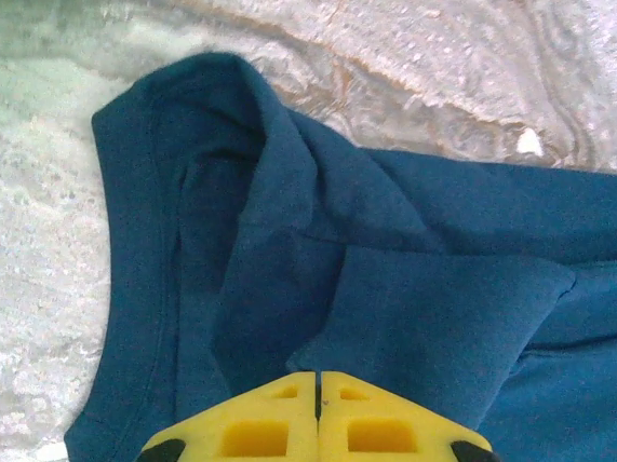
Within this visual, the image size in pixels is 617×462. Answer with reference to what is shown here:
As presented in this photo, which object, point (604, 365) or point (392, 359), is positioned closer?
point (392, 359)

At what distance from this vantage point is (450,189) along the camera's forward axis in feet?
0.800

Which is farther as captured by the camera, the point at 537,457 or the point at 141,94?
the point at 537,457

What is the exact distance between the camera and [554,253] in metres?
0.263

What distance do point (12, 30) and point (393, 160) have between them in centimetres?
19.0

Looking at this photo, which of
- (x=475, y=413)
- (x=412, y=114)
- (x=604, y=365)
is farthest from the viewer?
(x=604, y=365)

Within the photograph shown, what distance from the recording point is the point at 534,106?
27.5cm

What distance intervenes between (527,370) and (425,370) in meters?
0.108

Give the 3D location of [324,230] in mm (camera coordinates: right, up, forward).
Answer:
(8, 0, 217)

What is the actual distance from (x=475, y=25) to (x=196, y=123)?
0.183m

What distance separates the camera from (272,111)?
19.8 cm

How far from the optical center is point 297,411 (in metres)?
0.072

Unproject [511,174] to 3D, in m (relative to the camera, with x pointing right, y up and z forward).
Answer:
(0.126, 0.035, 0.262)

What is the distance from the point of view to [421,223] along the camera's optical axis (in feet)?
0.764

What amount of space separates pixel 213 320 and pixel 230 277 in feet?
0.077

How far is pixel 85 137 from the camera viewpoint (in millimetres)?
193

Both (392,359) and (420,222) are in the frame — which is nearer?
(392,359)

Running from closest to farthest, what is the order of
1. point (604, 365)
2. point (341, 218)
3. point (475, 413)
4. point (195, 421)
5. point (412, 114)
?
point (195, 421)
point (475, 413)
point (341, 218)
point (412, 114)
point (604, 365)

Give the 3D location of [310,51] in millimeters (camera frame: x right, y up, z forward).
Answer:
(1, 96, 227)

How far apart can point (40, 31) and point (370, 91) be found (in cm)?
16.1

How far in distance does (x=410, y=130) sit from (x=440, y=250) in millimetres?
72

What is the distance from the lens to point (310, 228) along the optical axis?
21.4 cm

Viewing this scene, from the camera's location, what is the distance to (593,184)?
11.08 inches
